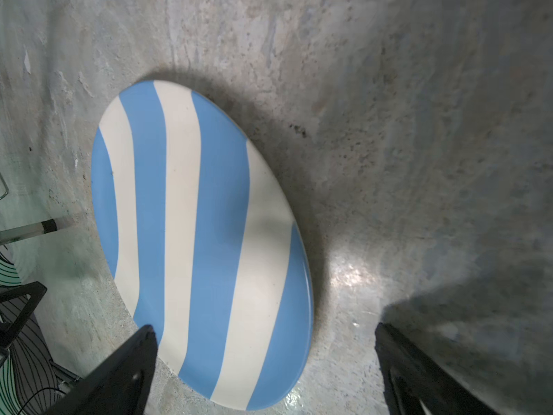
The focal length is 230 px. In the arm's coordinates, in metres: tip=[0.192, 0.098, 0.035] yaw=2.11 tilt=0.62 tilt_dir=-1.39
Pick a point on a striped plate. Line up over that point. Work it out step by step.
Striped plate: pixel (198, 232)
Going straight down, the gripper lands at: (286, 307)
Offset right in the picture ≈ -0.060 m
Offset up in the picture ≈ 0.022 m
Picture right, in the arm's axes = (cos(yaw), sin(yaw)) = (cos(2.11), sin(2.11)) = (-0.513, 0.858)
Picture up, in the arm's axes = (-sin(yaw), cos(yaw)) = (-0.858, -0.513)
Move = offset right * picture right + offset up * picture up = -0.060 * (-0.513, 0.858) + 0.022 * (-0.858, -0.513) = (0.012, -0.063) m
Target = tip + move = (0.192, 0.098) + (0.012, -0.063) = (0.204, 0.035) m
Length of the move = sqrt(0.012^2 + (-0.063)^2) = 0.064 m
Lined up to begin with (within 0.02 m)? 0.064 >= 0.02, so no
